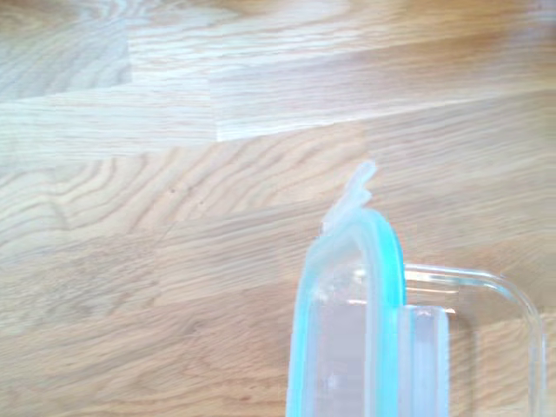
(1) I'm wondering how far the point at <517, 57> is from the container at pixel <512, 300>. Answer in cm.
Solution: 17.8cm
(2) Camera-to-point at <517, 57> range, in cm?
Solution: 38.8cm
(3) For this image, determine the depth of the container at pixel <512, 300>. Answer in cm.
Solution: 34.8cm
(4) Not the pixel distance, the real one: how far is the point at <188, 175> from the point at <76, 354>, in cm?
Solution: 13.1cm
